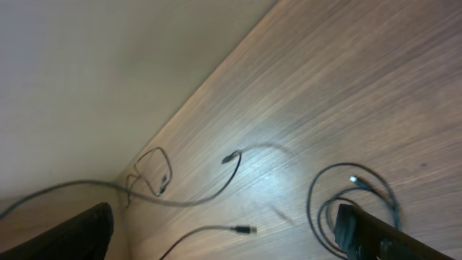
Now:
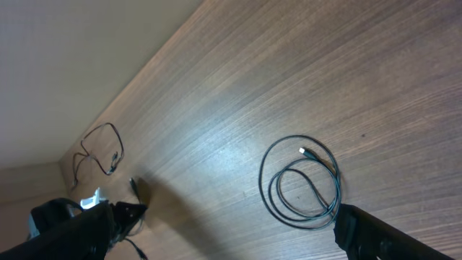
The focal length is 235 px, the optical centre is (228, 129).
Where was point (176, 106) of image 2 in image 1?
[222, 132]
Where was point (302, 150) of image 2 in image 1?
[353, 179]
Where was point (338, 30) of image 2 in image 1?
[387, 57]
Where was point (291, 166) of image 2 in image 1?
[341, 195]
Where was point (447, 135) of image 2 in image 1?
out of view
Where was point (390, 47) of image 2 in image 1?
[449, 71]
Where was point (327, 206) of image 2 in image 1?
hidden
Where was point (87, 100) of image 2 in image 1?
[141, 127]
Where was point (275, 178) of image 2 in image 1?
[324, 207]
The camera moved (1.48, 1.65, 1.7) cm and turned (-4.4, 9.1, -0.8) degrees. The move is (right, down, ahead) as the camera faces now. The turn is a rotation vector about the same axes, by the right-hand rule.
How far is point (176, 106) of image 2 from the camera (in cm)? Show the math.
Same point in image 1: (222, 132)
Lens distortion: small
With the camera's turn undone = (222, 132) rotated by (4.4, -9.1, 0.8) degrees = (184, 113)
Disparity in x = 184 - 176 = 8 px, too small to triangulate
Depth by eye ≈ 52.7 cm
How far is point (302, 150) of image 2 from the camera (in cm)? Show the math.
Same point in image 1: (353, 179)
Lens distortion: small
With the camera's turn undone = (353, 179) rotated by (4.4, -9.1, 0.8) degrees = (307, 159)
Disparity in y = 159 - 150 = 9 px, too small to triangulate
Depth by eye ≈ 37.8 cm
